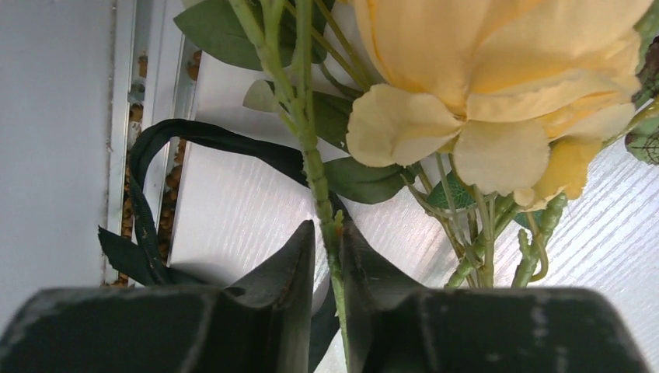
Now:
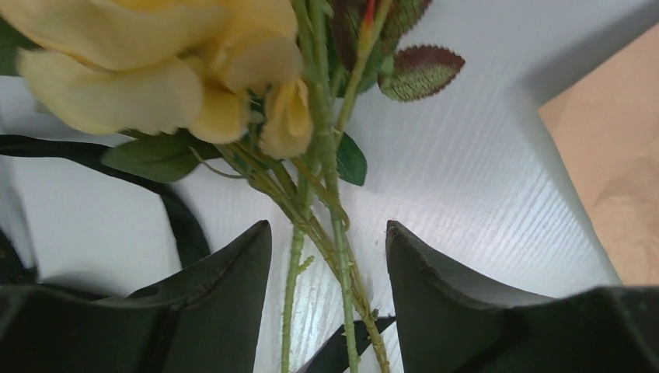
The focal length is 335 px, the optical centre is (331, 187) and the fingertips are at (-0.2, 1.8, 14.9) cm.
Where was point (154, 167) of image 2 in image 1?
[359, 187]
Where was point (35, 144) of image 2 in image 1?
[232, 139]
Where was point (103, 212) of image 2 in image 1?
[261, 213]
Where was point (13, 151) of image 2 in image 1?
[205, 140]
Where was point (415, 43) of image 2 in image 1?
out of view
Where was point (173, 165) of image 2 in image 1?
[379, 188]
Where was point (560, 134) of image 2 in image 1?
out of view
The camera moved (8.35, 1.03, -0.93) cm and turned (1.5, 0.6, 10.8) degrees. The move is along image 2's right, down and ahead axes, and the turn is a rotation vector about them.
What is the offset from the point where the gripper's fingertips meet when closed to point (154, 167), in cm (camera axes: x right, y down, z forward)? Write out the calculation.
Match in image 1: (359, 187)
Lens distortion: small
Corrected for the turn = (359, 187) rotated by (-1.5, -0.6, -10.8) degrees = (356, 191)
Disparity in x = 356 − 154 = 202 px
Pixels from centre = 356 − 331 = 25 px
Depth = (focal length × move right − pixels from centre × move ahead) ÷ disparity = (335 × 8.35 − 25 × (-0.93)) ÷ 202 = (2797.25 − (-23.25)) ÷ 202 = 2820.5 ÷ 202 = 14.0 cm
Right of the camera = (x − centre x) × depth ÷ focal length = (154 − 331) × 14.0 ÷ 335 = -7.4 cm
Down from the camera = (y − centre y) × depth ÷ focal length = (167 − 187) × 14.0 ÷ 335 = -0.8 cm
Offset = (right, down, depth) − fingertips = (-7.4, -0.8, 14.0) − (-0.2, 1.8, 14.9) = (-7.2, -2.6, -0.9) cm
Between the fingers? no
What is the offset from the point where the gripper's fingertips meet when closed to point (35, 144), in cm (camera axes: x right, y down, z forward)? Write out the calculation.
Match in image 1: (232, 139)
Lens distortion: small
Corrected for the turn = (232, 139) rotated by (-1.5, -0.6, -10.8) degrees = (222, 167)
Disparity in x = 222 − 35 = 187 px
Pixels from centre = 222 − 331 = -109 px
Depth = (focal length × move right − pixels from centre × move ahead) ÷ disparity = (335 × 8.35 − (-109) × (-0.93)) ÷ 187 = (2797.25 − 101.37) ÷ 187 = 2695.88 ÷ 187 = 14.4 cm
Right of the camera ≈ -12.9 cm
Down from the camera ≈ -1.9 cm
Offset = (right, down, depth) − fingertips = (-12.9, -1.9, 14.4) − (-0.2, 1.8, 14.9) = (-12.7, -3.7, -0.5) cm
Between the fingers? no
